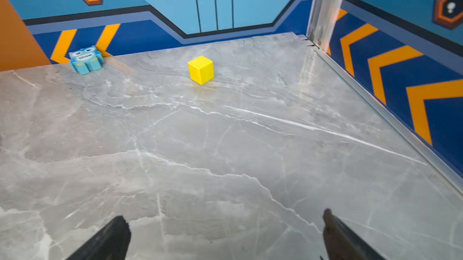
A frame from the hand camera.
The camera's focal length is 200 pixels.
will need to grip the small yellow cube at (200, 66), how wide is it
[A] 6.5 centimeters
[B] 3.9 centimeters
[C] 1.4 centimeters
[D] 2.3 centimeters
Answer: [B]
If you measured straight from the small yellow cube at (200, 66) to the little blue toy at (86, 60) with a ruler, what would you get?
[A] 2.3 centimeters
[B] 10.6 centimeters
[C] 4.9 centimeters
[D] 22.8 centimeters
Answer: [D]
What distance is the small yellow cube at (200, 66) from the camera at?
[A] 50.6 centimeters
[B] 82.3 centimeters
[C] 133.8 centimeters
[D] 31.2 centimeters
Answer: [D]
